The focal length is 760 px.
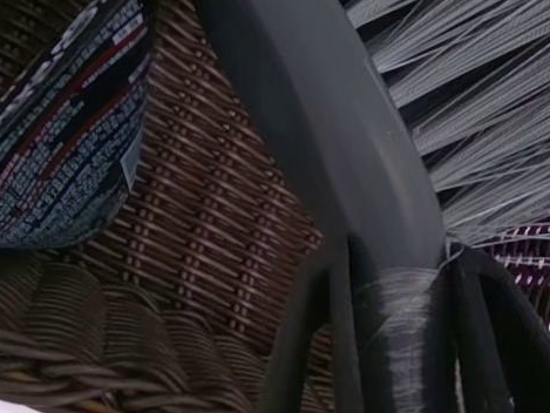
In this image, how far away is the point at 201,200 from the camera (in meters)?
0.29

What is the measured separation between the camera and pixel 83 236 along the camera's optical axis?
0.26 metres

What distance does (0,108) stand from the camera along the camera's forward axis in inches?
11.00

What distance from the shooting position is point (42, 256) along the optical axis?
26.0cm

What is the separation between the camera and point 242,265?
11.49 inches

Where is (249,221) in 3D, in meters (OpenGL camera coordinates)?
(-0.009, -0.006, -0.296)

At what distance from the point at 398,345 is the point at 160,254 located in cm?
17.3

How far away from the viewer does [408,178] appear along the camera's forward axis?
0.12m

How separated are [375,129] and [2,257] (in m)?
0.15

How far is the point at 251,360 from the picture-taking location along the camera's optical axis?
10.51 inches

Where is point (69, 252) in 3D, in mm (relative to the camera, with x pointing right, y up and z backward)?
(-71, -17, -271)

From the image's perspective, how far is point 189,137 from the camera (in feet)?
0.97

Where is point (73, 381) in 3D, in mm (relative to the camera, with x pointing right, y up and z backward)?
(-47, -42, -180)

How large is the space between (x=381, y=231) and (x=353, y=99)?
22 millimetres

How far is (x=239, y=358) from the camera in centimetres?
25.8
